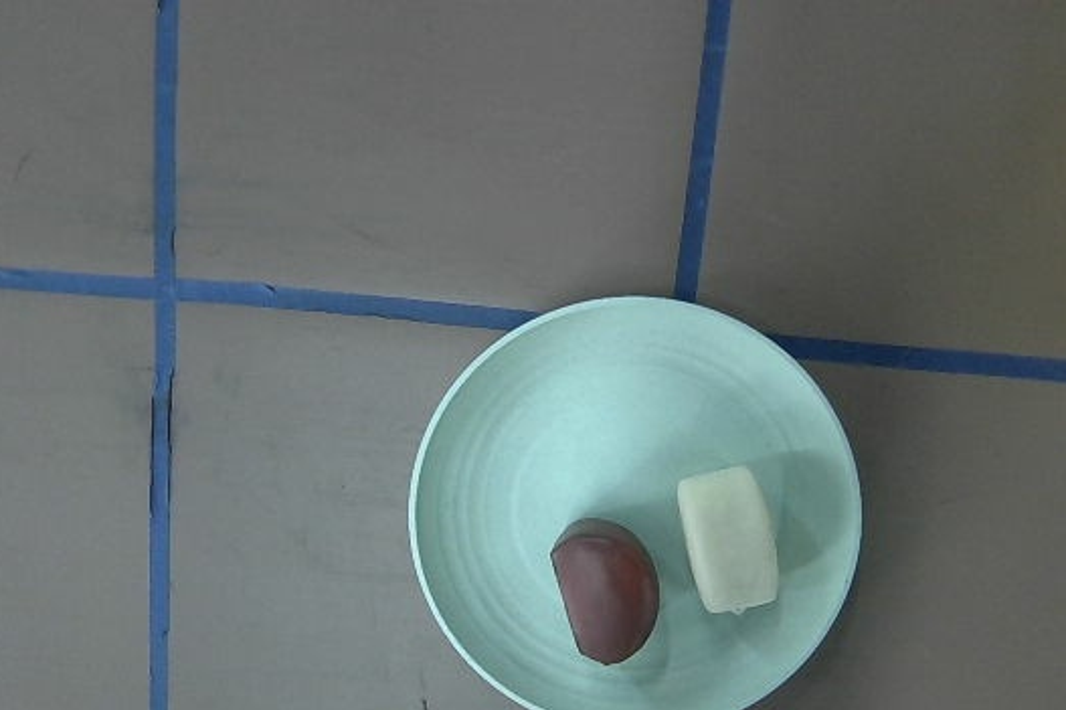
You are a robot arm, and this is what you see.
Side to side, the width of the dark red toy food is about 1.6 in.
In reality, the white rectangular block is 1.4 in wide.
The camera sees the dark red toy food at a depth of 15.8 in.
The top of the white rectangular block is 1.7 in above the tabletop.
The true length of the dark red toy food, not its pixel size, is 2.5 in.
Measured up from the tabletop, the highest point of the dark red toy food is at 1.8 in.
